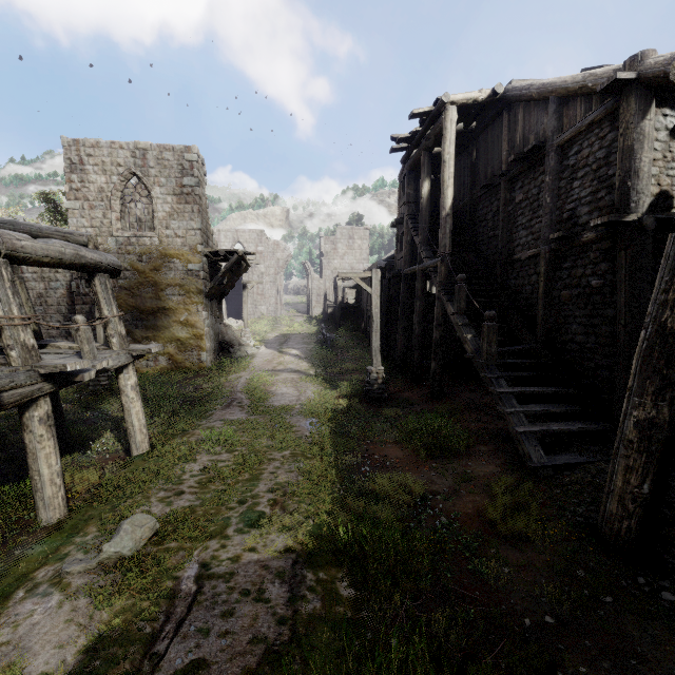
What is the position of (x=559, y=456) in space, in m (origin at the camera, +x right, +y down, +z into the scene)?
(4.71, 2.52, 7.16)

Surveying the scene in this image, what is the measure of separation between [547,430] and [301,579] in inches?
237

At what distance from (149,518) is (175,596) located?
1517 mm

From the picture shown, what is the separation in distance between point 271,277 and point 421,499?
3810 cm

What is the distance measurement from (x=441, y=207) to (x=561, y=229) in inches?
159

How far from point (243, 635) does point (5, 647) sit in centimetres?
242

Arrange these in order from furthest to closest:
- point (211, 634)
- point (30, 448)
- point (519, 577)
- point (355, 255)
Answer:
point (355, 255) → point (30, 448) → point (519, 577) → point (211, 634)

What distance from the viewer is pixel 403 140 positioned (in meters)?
14.5

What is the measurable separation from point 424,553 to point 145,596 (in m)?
3.71

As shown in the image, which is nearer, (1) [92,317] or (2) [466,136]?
(2) [466,136]

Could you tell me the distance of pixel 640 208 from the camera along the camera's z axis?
6.99m

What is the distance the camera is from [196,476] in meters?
7.05

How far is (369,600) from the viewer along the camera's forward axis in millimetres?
4145

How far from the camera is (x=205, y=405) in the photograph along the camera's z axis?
1160 cm

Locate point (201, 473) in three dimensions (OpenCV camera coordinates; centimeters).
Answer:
(-288, 288, 718)

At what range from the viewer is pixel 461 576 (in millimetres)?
4496

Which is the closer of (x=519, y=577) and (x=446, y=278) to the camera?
(x=519, y=577)

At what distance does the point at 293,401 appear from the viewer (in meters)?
12.1

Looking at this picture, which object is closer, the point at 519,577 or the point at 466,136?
the point at 519,577

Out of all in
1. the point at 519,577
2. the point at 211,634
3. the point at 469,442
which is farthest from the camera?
the point at 469,442

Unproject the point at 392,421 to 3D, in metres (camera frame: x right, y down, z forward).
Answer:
(1.68, 2.54, 10.23)

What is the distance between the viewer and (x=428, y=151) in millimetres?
13938

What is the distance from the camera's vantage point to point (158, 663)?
333 cm
